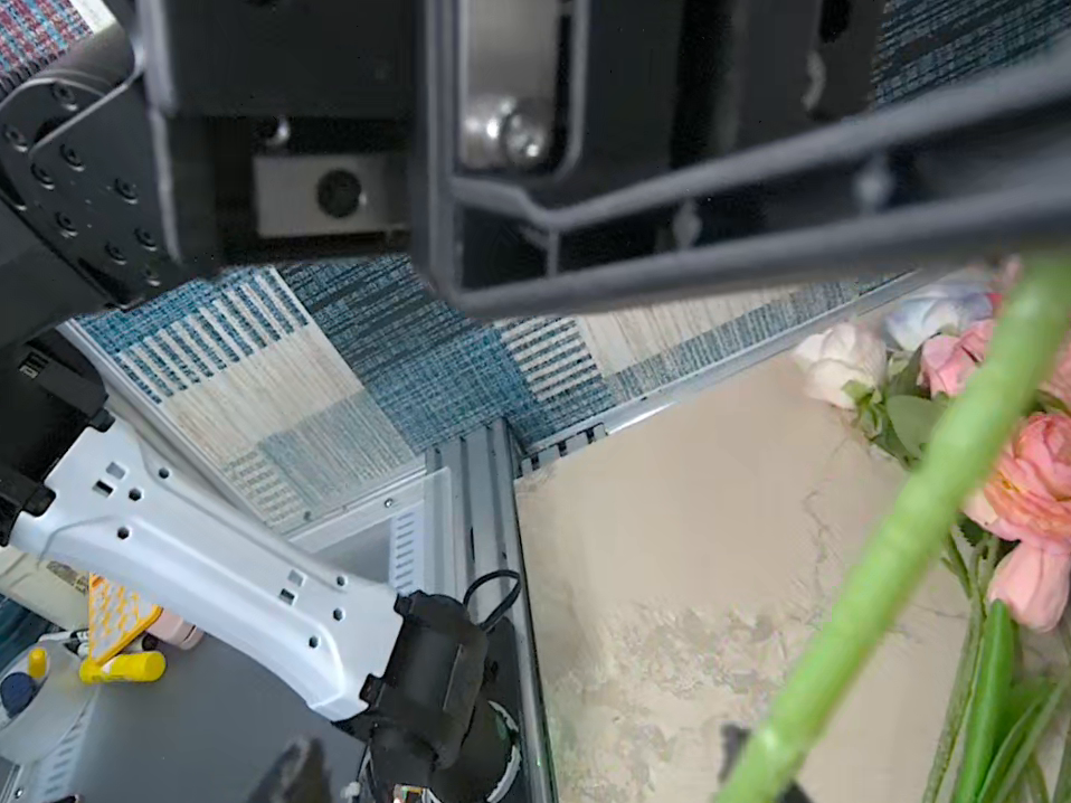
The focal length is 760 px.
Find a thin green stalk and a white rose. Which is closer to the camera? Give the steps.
Thin green stalk: pixel (950, 481), depth ≈ 5.8 cm
White rose: pixel (839, 359), depth ≈ 55.9 cm
Depths: 5.8 < 55.9
Closer to the camera: thin green stalk
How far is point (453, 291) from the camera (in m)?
0.081
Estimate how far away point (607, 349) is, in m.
0.740
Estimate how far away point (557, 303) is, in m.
0.075
